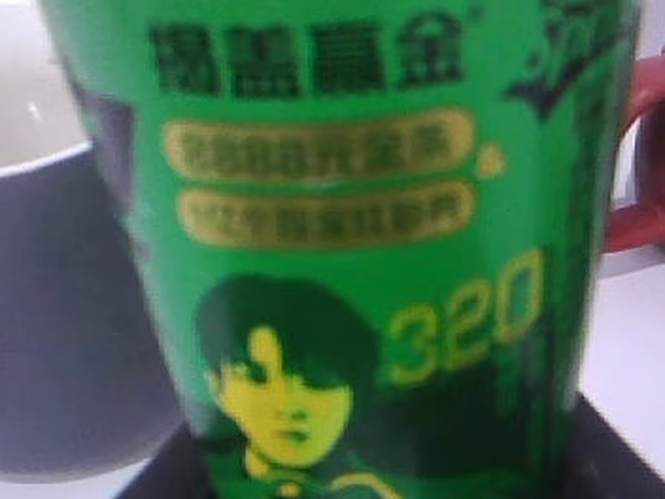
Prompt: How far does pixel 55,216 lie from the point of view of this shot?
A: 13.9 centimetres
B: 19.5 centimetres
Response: B

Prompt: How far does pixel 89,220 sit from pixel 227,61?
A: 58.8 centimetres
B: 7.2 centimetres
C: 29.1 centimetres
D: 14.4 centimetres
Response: D

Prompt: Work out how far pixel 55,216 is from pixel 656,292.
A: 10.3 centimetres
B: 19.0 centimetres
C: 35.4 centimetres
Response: B

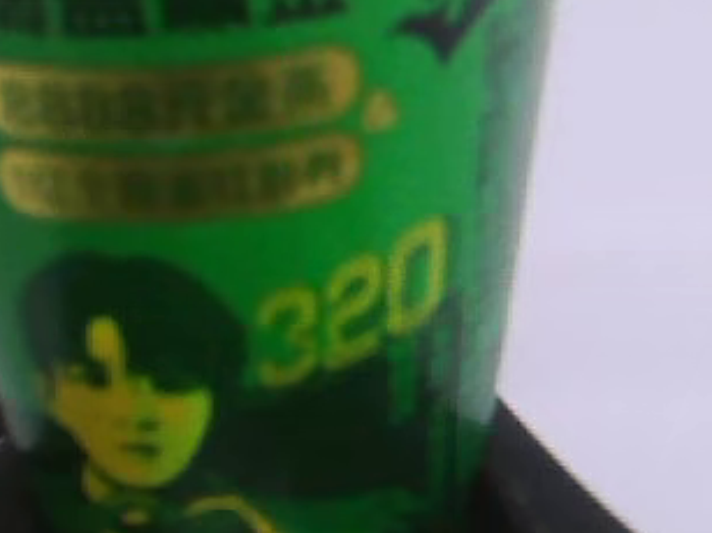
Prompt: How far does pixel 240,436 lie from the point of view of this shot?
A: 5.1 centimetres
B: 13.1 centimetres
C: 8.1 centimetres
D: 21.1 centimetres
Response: C

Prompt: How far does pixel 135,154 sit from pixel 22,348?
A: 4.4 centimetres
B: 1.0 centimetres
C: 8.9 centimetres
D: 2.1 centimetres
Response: D

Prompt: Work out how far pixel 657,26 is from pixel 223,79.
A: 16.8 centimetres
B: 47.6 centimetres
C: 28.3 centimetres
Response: B

